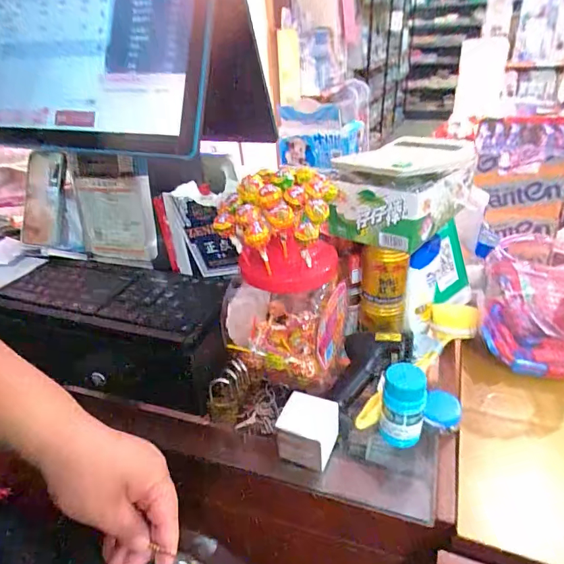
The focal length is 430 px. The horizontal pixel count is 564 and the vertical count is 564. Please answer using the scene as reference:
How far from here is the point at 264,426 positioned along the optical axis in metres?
0.535

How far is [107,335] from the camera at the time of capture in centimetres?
53.8

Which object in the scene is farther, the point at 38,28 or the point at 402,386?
the point at 38,28

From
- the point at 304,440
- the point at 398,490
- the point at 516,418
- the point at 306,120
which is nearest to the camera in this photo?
the point at 304,440

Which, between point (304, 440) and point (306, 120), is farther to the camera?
point (306, 120)

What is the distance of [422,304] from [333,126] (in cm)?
34.7

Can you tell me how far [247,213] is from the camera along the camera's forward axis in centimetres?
44.8

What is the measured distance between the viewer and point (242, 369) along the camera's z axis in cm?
54.1

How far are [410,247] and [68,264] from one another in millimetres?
505

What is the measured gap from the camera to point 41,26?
1.713 ft

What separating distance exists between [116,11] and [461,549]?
2.182ft

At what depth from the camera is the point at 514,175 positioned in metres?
2.142

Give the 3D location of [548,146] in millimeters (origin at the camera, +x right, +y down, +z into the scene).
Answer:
(1306, -664, 2085)

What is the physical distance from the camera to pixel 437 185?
0.520 m

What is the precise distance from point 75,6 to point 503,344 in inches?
27.50

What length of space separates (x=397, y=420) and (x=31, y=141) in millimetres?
582

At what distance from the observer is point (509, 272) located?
59.6 centimetres

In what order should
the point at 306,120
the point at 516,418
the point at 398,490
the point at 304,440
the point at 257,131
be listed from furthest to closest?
the point at 306,120, the point at 257,131, the point at 398,490, the point at 516,418, the point at 304,440

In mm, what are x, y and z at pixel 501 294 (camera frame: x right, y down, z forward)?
(314, 17, 611)

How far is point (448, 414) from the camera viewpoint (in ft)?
1.622

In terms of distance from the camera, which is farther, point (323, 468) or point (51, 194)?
point (51, 194)

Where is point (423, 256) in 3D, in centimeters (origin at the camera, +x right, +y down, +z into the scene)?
(19.7, -3.5, 59.1)

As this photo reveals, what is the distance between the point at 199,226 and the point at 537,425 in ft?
1.569
